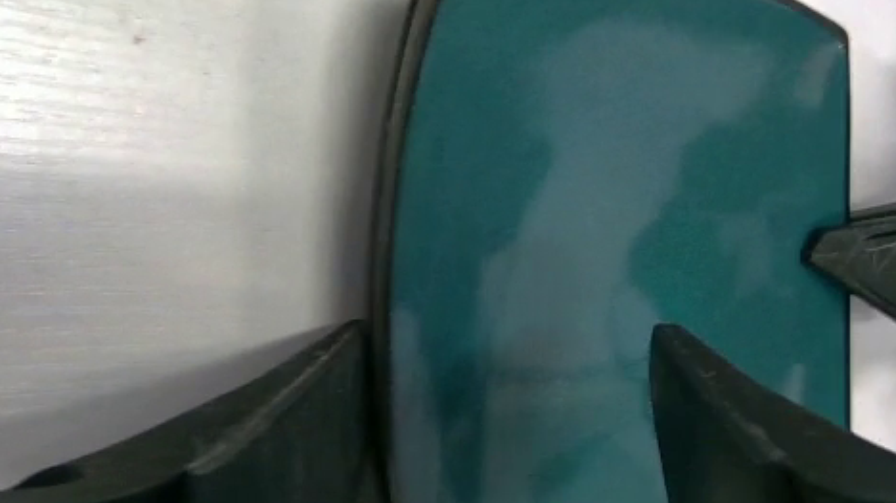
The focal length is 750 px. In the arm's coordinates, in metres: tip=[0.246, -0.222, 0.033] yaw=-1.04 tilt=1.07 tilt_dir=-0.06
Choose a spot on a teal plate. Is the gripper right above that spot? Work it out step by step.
Teal plate: at (617, 127)
Where the gripper would land: (486, 333)
Offset right in the image ≈ 0.034 m
Offset up in the image ≈ 0.045 m
Image right, in the arm's axes = (cos(yaw), sin(yaw)) = (cos(-1.04), sin(-1.04)) = (0.506, -0.862)
Image up, in the arm's axes = (-sin(yaw), cos(yaw)) = (0.862, 0.506)
Move = offset right * image right + offset up * image up = 0.034 * (0.506, -0.862) + 0.045 * (0.862, 0.506) = (0.056, -0.007) m
New position = tip + move = (0.246, -0.222) + (0.056, -0.007) = (0.302, -0.229) m
Distance to move = sqrt(0.056^2 + (-0.007)^2) = 0.056 m
Lined up (within 0.02 m)? 0.056 >= 0.02, so no
